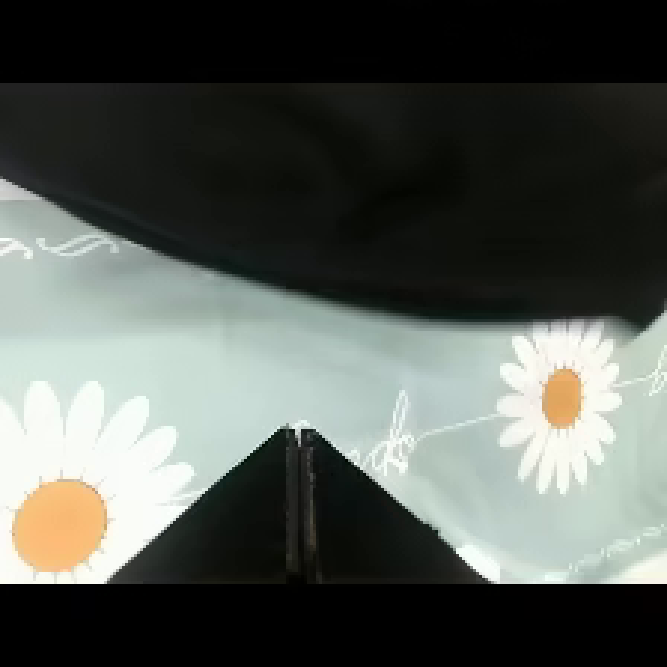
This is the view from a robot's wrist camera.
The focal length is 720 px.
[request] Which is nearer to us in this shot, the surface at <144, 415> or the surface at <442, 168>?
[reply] the surface at <144, 415>
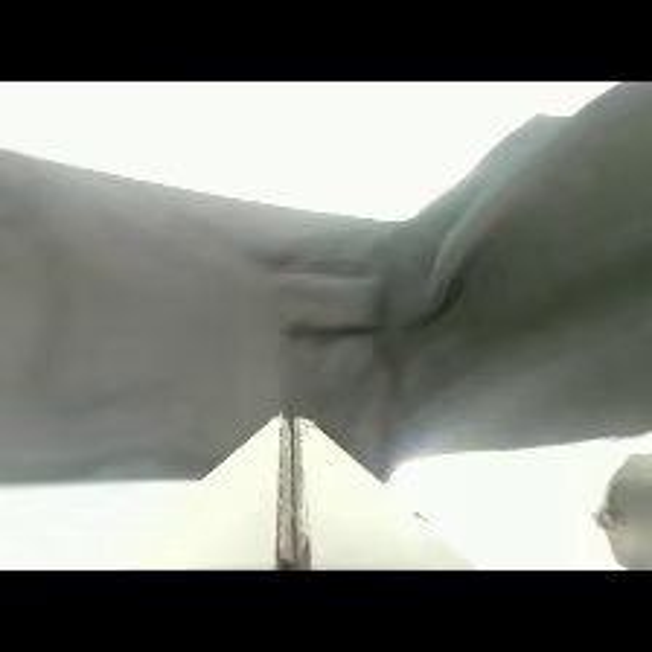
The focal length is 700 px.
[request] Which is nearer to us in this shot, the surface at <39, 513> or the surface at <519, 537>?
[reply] the surface at <39, 513>
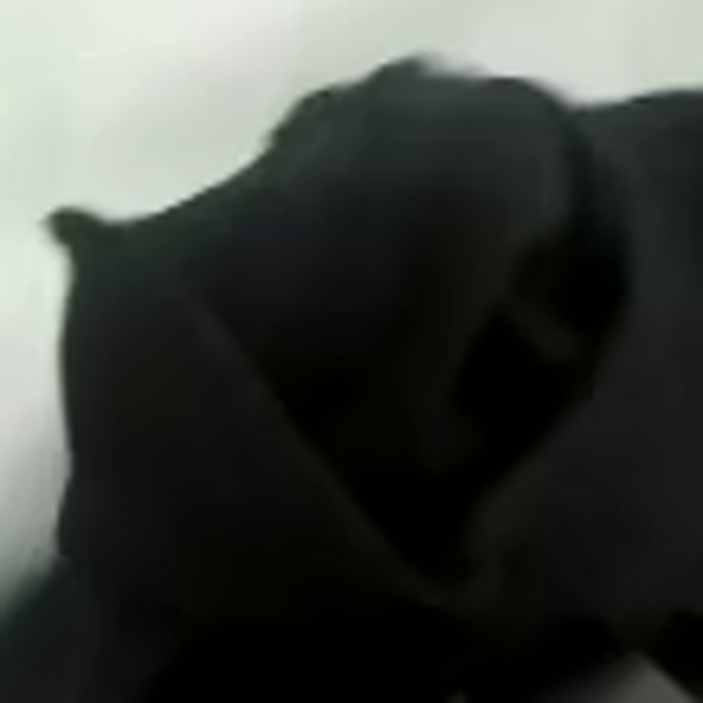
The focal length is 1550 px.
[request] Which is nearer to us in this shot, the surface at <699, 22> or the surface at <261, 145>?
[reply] the surface at <261, 145>
